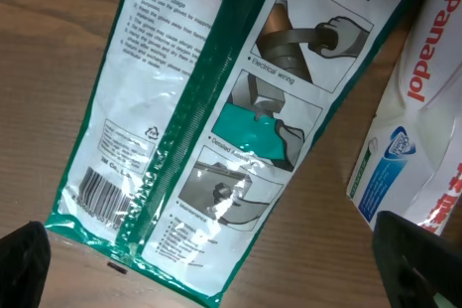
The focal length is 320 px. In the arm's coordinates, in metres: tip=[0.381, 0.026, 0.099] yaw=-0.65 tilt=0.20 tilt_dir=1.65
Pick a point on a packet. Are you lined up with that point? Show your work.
Packet: pixel (211, 108)
Going straight down, the gripper lands at: (225, 146)
Offset right in the image ≈ -0.009 m
Offset up in the image ≈ 0.021 m
Image right, in the arm's axes = (cos(yaw), sin(yaw)) = (cos(-0.65), sin(-0.65)) = (0.796, -0.605)
Image up, in the arm's axes = (-sin(yaw), cos(yaw)) = (0.605, 0.796)
Move = offset right × image right + offset up × image up = -0.009 × (0.796, -0.605) + 0.021 × (0.605, 0.796) = (0.006, 0.022) m
Goal = tip + move = (0.381, 0.026) + (0.006, 0.022) = (0.387, 0.048) m
Length of the move = √(0.006² + 0.022²) = 0.023 m
Lined up (within 0.02 m)? 0.023 ≥ 0.02, so no
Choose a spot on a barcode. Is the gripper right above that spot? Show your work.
Barcode: pixel (103, 200)
Going straight down, the gripper lands at: (225, 146)
Offset right in the image ≈ -0.079 m
Offset up in the image ≈ -0.043 m
Image right, in the arm's axes = (cos(yaw), sin(yaw)) = (cos(-0.65), sin(-0.65)) = (0.796, -0.605)
Image up, in the arm's axes = (-sin(yaw), cos(yaw)) = (0.605, 0.796)
Move = offset right × image right + offset up × image up = -0.079 × (0.796, -0.605) + (-0.043) × (0.605, 0.796) = (-0.089, 0.014) m
Goal = tip + move = (0.381, 0.026) + (-0.089, 0.014) = (0.292, 0.040) m
Length of the move = √((-0.089)² + 0.014²) = 0.090 m
Lined up (within 0.02 m)? 0.090 ≥ 0.02, so no
